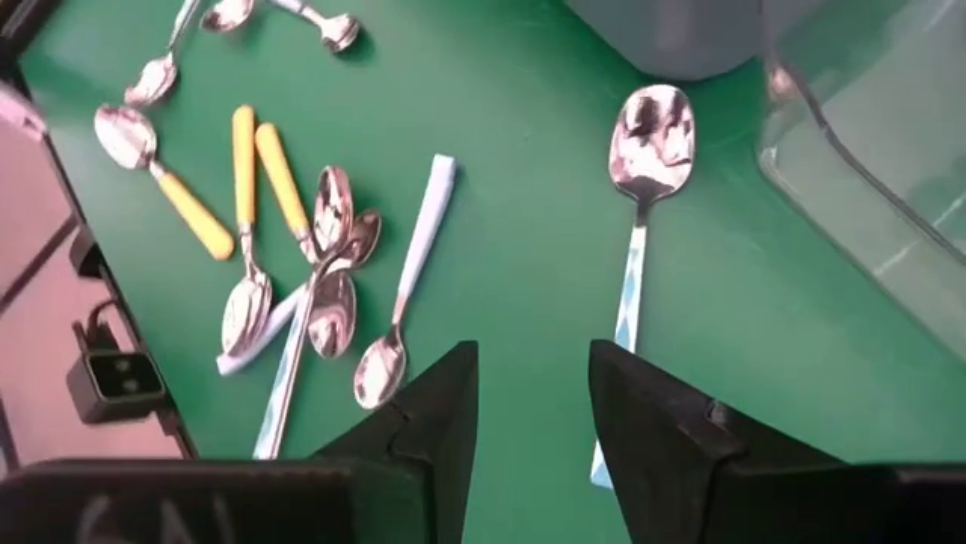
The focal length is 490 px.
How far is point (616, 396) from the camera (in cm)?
8.9
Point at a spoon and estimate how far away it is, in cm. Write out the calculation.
Position in the image: (381, 369)
Edge pixels: (365, 409), (455, 167)
Size in the image = √((455 - 365)² + (409 - 167)²) = 258 px
True size ≈ 15.3 cm
Depth = focal length × true size / size in the image = 490 × 15.3 / 258 = 29.1 cm
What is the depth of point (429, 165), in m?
0.310
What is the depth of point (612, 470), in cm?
9.2
